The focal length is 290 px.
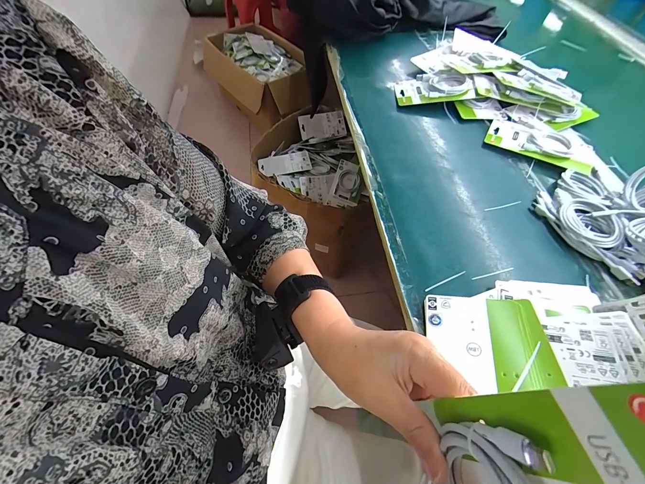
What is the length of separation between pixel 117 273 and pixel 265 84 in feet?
4.732

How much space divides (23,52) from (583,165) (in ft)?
2.368

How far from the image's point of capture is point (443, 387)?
0.180 meters

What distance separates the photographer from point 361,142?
0.543 metres

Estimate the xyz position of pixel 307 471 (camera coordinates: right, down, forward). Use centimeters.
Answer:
(-2.2, 32.4, 40.3)

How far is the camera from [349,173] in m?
0.967

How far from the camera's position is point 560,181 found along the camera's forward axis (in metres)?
0.493

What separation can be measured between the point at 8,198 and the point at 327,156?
95.4cm

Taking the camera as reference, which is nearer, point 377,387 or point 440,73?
point 377,387

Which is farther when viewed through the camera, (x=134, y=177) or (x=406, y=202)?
(x=406, y=202)

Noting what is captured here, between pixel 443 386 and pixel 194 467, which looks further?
pixel 194 467

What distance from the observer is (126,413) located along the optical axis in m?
0.181

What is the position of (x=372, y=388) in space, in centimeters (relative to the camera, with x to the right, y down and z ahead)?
(3.5, 10.2, 20.0)

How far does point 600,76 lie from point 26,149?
1219 millimetres

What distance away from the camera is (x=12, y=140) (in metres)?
0.145

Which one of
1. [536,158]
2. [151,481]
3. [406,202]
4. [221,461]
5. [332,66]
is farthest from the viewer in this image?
[332,66]

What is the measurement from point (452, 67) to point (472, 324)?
1.952ft

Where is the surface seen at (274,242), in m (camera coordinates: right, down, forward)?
(-0.054, 0.001, 0.317)

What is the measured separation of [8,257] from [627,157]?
1273mm

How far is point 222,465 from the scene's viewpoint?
9.23 inches

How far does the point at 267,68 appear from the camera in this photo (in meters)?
1.534

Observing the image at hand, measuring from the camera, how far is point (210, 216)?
11.30 inches

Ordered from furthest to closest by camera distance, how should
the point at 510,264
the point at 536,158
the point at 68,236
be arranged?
the point at 536,158, the point at 510,264, the point at 68,236
